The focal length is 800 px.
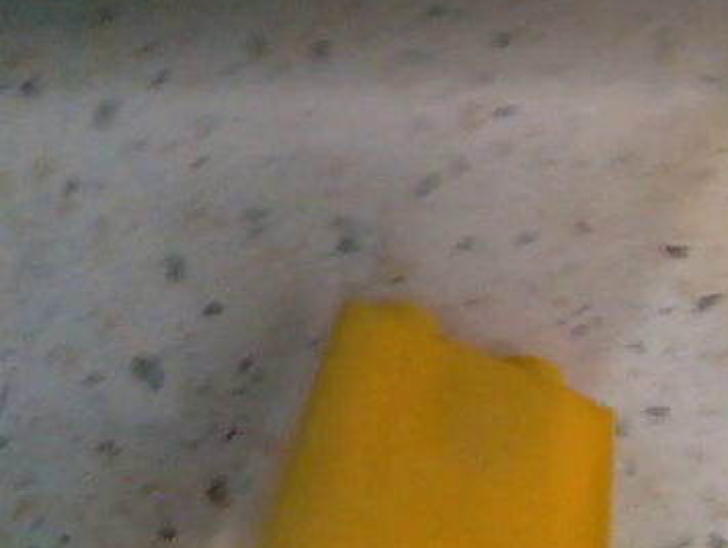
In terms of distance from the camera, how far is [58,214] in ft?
0.29

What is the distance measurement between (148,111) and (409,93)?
0.03 meters

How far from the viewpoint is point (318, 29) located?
9.0 cm

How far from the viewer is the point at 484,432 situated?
0.08 meters

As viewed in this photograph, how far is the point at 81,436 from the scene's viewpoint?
0.295 ft

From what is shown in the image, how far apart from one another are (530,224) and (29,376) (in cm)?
5.9

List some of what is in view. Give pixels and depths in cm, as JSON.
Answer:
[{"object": "yellow-orange lego", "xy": [425, 520], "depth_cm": 7.2}]

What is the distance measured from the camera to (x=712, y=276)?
3.77 inches

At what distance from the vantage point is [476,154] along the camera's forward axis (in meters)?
0.09

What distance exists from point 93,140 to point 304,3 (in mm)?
28

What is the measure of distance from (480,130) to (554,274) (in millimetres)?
19

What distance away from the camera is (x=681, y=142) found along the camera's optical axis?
0.311 ft

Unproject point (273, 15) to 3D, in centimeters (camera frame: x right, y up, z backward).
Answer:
(-1.0, 2.8, -9.0)

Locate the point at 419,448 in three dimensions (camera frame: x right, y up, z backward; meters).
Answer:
(0.005, -0.017, -0.076)

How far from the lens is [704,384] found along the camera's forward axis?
96 mm
